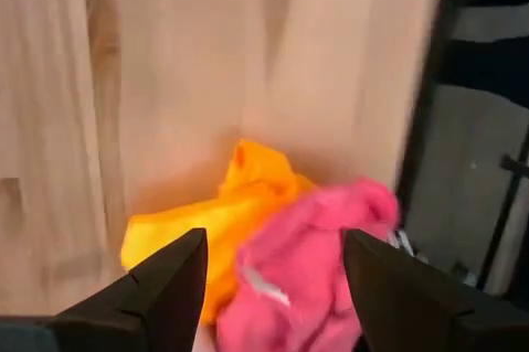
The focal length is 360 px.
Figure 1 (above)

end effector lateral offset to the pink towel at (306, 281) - right 2.5 cm
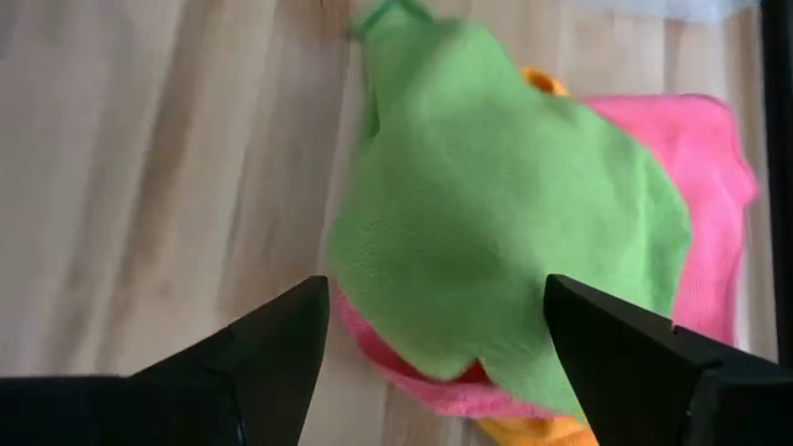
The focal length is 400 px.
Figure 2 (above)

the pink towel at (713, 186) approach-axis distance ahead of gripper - 15.5 cm
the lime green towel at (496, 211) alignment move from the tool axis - right 1.7 cm and up 1.7 cm
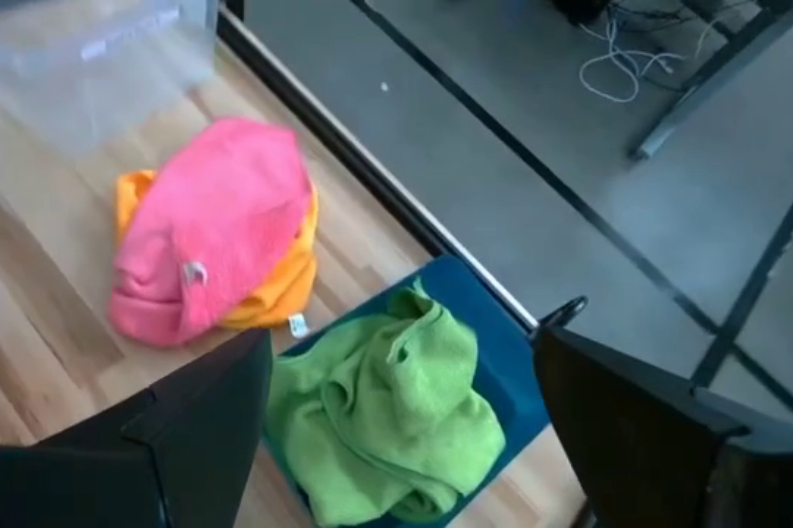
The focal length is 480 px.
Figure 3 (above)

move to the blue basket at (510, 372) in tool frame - right 13.8 cm, down 21.7 cm and forward 32.1 cm
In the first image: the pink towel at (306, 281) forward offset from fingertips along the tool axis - 8.6 cm
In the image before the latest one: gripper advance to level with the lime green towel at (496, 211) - 1.9 cm
